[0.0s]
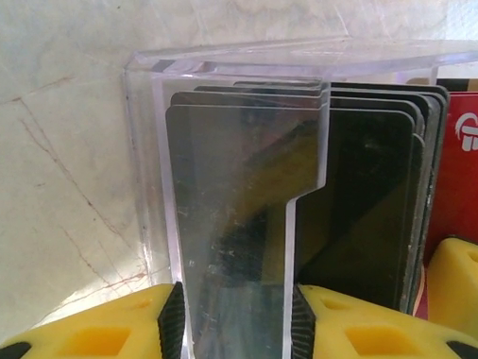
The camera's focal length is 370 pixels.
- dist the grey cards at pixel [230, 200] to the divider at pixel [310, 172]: 21 millimetres
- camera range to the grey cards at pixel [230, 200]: 88 millimetres
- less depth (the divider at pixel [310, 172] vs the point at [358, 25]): the divider at pixel [310, 172]
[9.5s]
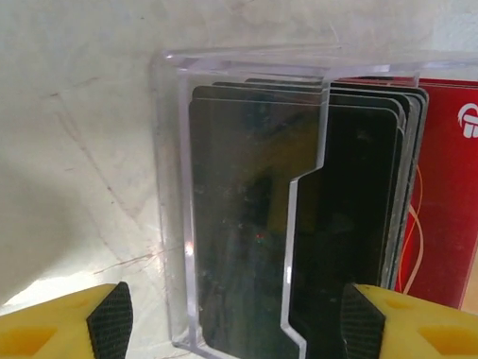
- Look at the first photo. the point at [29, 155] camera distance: 79 millimetres
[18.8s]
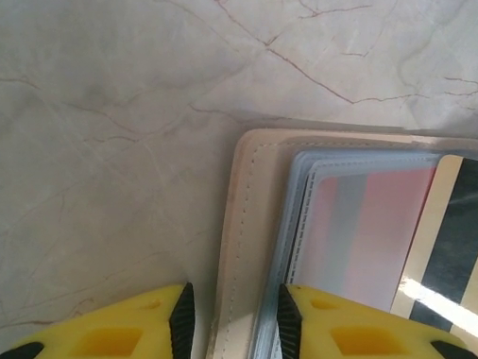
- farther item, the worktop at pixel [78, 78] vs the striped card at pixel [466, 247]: the striped card
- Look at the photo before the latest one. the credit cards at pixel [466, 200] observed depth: 122 millimetres
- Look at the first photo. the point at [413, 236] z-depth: 77 millimetres
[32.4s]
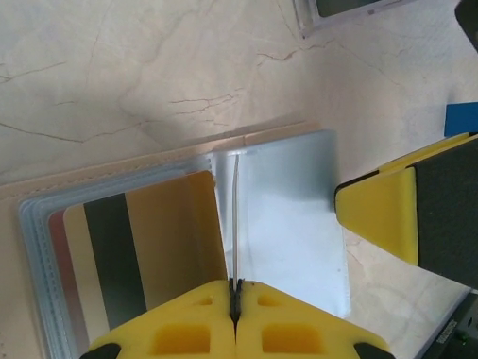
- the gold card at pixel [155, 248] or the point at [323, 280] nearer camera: the gold card at pixel [155, 248]
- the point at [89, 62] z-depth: 112 millimetres
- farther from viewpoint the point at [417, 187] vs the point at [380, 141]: the point at [380, 141]
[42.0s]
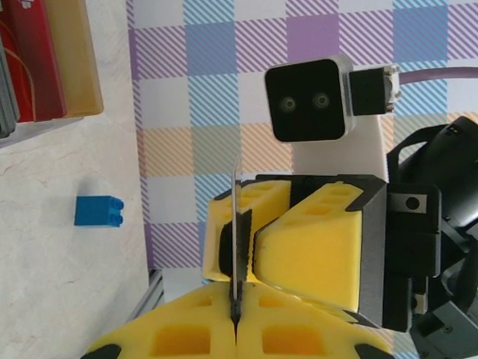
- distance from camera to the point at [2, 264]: 284 millimetres
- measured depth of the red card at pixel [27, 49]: 230 millimetres
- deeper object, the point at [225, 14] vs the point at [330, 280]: the point at [225, 14]
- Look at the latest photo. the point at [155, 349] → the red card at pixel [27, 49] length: 232 millimetres
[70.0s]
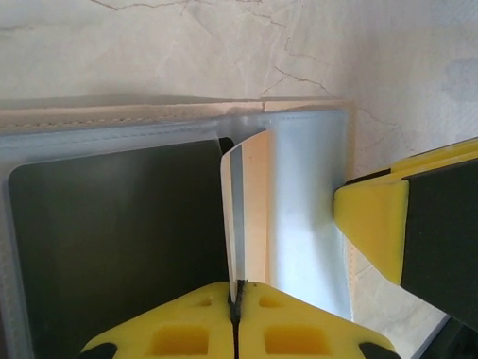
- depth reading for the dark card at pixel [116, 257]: 93 millimetres
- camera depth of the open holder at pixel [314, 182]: 146 millimetres
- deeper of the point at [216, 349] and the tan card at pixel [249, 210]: the tan card at pixel [249, 210]
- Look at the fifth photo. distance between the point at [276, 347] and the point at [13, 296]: 301 millimetres
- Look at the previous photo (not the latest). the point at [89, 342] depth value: 419 millimetres
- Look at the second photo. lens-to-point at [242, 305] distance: 119 millimetres
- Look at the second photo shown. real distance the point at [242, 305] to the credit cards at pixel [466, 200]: 81 millimetres
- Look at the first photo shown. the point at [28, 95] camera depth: 75 millimetres
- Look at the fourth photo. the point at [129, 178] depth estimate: 123 millimetres
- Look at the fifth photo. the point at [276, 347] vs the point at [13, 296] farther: the point at [13, 296]
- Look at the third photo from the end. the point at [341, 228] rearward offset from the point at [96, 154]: 73 millimetres
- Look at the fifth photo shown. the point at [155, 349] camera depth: 68 millimetres
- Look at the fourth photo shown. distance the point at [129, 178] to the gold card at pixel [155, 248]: 25 millimetres
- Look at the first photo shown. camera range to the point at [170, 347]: 77 millimetres
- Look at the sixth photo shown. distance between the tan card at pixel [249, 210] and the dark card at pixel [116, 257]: 46 millimetres
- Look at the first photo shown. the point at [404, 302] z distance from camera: 84 millimetres
